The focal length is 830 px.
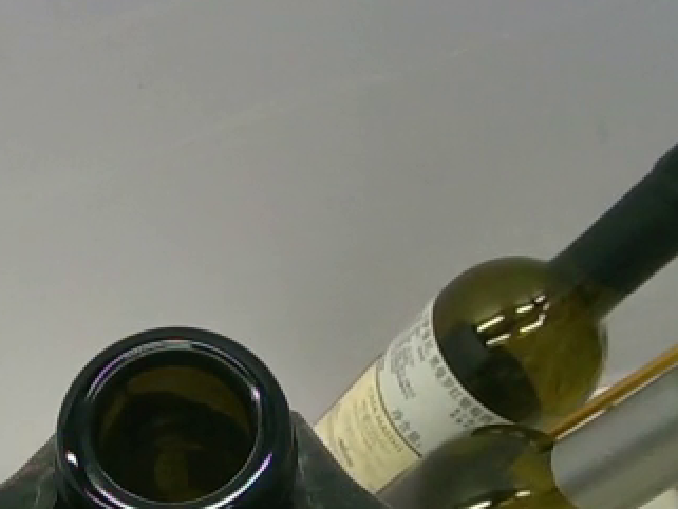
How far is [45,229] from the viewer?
42.7 cm

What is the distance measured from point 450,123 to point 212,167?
0.386 ft

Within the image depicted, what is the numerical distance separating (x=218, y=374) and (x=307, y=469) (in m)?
0.021

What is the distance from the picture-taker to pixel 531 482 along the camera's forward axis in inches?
10.65

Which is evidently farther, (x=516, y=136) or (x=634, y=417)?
(x=516, y=136)

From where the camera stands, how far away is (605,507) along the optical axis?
254mm

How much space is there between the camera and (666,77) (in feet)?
1.346

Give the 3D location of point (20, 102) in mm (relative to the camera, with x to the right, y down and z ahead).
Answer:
(-151, -72, 383)

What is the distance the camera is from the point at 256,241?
0.445 m

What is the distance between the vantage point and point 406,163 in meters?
0.425

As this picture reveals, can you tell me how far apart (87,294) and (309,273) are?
0.412 ft

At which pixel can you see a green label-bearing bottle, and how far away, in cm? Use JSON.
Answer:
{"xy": [507, 330], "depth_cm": 33.4}

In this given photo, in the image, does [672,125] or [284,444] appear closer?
[284,444]

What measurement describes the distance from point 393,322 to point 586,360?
164 millimetres

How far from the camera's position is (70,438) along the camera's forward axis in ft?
0.350

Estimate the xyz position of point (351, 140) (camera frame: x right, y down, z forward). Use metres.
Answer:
(0.005, -0.055, 0.414)

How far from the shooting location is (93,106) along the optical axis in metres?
0.389

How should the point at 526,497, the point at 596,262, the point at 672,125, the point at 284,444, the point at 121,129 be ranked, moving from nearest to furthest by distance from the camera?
the point at 284,444
the point at 526,497
the point at 596,262
the point at 121,129
the point at 672,125
